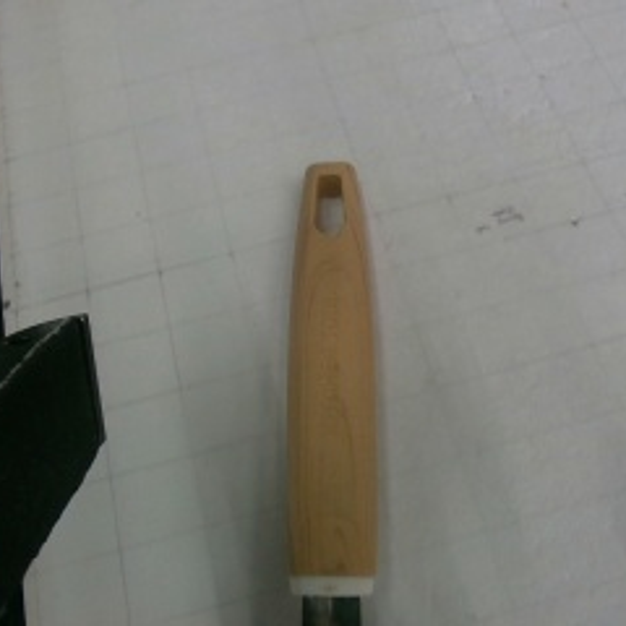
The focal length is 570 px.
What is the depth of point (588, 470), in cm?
15.1
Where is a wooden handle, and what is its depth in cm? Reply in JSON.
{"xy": [335, 379], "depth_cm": 14.0}
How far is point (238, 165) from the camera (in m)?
0.193
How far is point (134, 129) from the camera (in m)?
0.201
